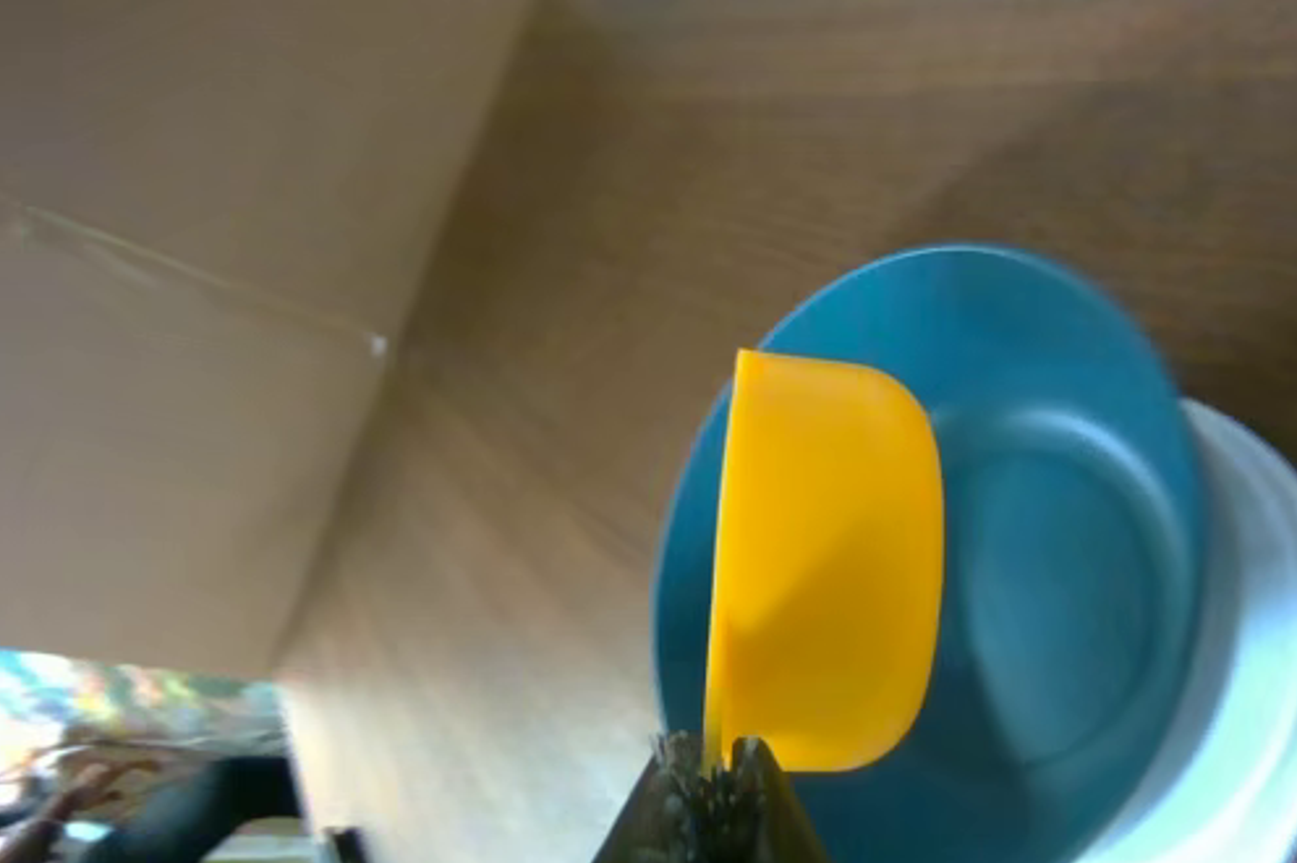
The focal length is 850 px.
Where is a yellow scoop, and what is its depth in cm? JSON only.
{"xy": [827, 537], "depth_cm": 10.6}
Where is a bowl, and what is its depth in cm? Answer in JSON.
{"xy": [960, 819], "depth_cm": 23.4}
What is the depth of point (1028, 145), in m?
0.34
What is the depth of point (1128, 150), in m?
0.30
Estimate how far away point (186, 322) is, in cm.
79.8
